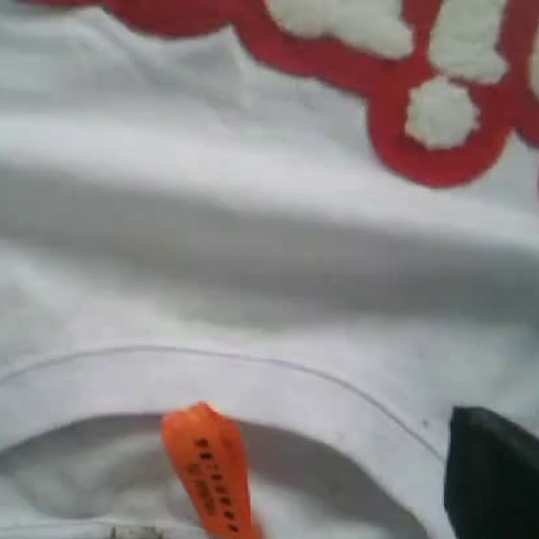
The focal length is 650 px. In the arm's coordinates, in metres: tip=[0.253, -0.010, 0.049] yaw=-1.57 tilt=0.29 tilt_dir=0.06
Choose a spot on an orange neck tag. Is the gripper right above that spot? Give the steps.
Orange neck tag: pixel (211, 476)
Where the gripper would land: (204, 381)
Error right in the picture: about 0.002 m
Error up in the picture: about -0.026 m
Picture right, in the arm's axes = (cos(yaw), sin(yaw)) = (cos(-1.57), sin(-1.57)) = (0.001, -1.000)
Picture up, in the arm's axes = (-sin(yaw), cos(yaw)) = (1.000, 0.001)
Move = error right * picture right + error up * picture up = 0.002 * (0.001, -1.000) + (-0.026) * (1.000, 0.001) = (-0.026, -0.002) m
Goal = tip + move = (0.253, -0.010) + (-0.026, -0.002) = (0.227, -0.012) m
Length of the move = sqrt((-0.026)^2 + (-0.002)^2) = 0.026 m
Lined up (within 0.02 m)? 0.026 >= 0.02, so no
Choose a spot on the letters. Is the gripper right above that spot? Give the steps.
Letters: pixel (435, 67)
Where the gripper would land: (204, 381)
Error right in the picture: about 0.063 m
Error up in the picture: about 0.089 m
Picture right, in the arm's axes = (cos(yaw), sin(yaw)) = (cos(-1.57), sin(-1.57)) = (0.001, -1.000)
Picture up, in the arm's axes = (-sin(yaw), cos(yaw)) = (1.000, 0.001)
Move = error right * picture right + error up * picture up = 0.063 * (0.001, -1.000) + 0.089 * (1.000, 0.001) = (0.089, -0.063) m
Goal = tip + move = (0.253, -0.010) + (0.089, -0.063) = (0.342, -0.073) m
Length of the move = sqrt(0.089^2 + (-0.063)^2) = 0.109 m
Lined up (within 0.02 m)? 0.109 >= 0.02, so no
